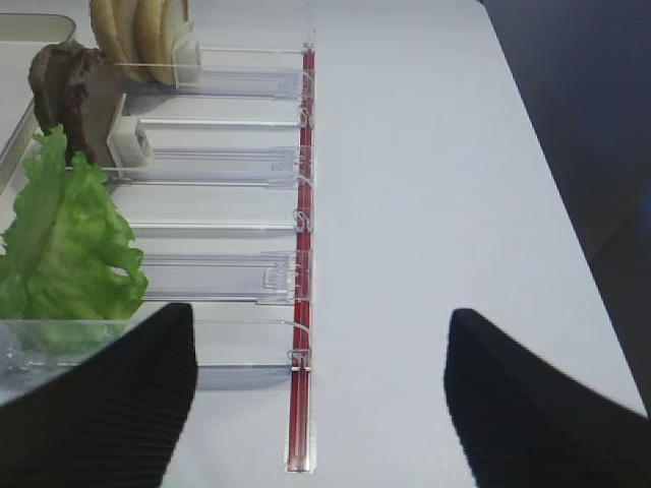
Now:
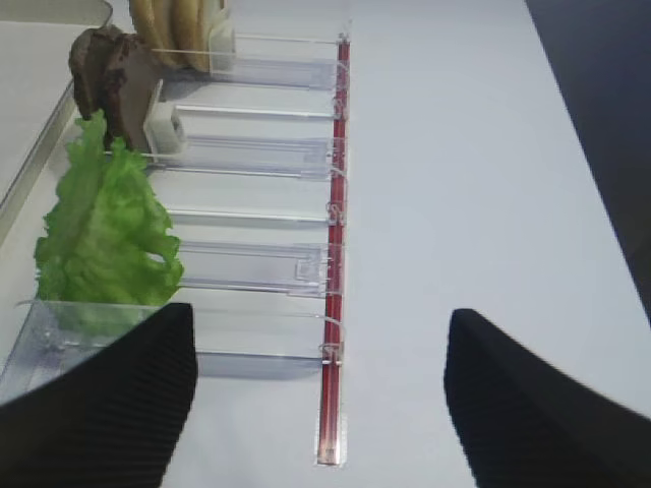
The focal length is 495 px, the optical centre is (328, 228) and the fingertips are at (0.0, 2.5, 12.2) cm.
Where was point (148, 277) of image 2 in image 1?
[111, 291]
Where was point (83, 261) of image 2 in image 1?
[46, 279]
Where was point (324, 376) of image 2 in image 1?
[294, 383]
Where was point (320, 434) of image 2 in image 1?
[290, 442]
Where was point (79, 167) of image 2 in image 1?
[38, 182]
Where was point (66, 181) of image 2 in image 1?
[24, 197]
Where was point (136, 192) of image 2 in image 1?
[97, 206]
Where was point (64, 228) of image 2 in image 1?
[24, 245]
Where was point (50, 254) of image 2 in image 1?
[9, 272]
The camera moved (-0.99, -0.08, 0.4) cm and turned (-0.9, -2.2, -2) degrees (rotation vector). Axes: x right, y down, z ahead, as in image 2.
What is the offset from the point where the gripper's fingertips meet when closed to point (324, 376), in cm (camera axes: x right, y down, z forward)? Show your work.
In image 1: (294, 383)
Lens distortion: small
Corrected for the turn = (294, 383) rotated by (0.9, 2.2, 2) degrees = (308, 373)
Parallax in x = 308 - 324 = -16 px
Pixels from centre = 308 - 328 = -20 px
Depth = (focal length × move right - pixels from centre × move ahead) / parallax = (495 × (-0.99) - (-20) × 0.4) / (-16) = (-490.05 - (-8)) / (-16) = -482.05 / (-16) = 30.1 cm
Right of the camera = (x - centre x) × depth / focal length = (324 - 328) × 30.1 / 495 = -0.2 cm
Down from the camera = (y - centre y) × depth / focal length = (376 - 228) × 30.1 / 495 = 9.0 cm
Offset = (right, down, depth) - fingertips = (-0.2, 9.0, 30.1) - (0.0, 2.5, 12.2) = (-0.2, 6.5, 17.9) cm
Would the fingertips close on that exact spot? no
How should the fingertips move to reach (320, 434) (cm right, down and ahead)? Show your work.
In image 1: (290, 442)
Lens distortion: small
Corrected for the turn = (290, 442) rotated by (0.9, 2.2, 2) degrees = (302, 431)
Parallax in x = 302 - 320 = -18 px
Pixels from centre = 302 - 328 = -26 px
Depth = (focal length × move right - pixels from centre × move ahead) / parallax = (495 × (-0.99) - (-26) × 0.4) / (-18) = (-490.05 - (-10.4)) / (-18) = -479.65 / (-18) = 26.6 cm
Right of the camera = (x - centre x) × depth / focal length = (320 - 328) × 26.6 / 495 = -0.4 cm
Down from the camera = (y - centre y) × depth / focal length = (434 - 228) × 26.6 / 495 = 11.1 cm
Offset = (right, down, depth) - fingertips = (-0.4, 11.1, 26.6) - (0.0, 2.5, 12.2) = (-0.4, 8.6, 14.4) cm
Would the fingertips close on that exact spot? no
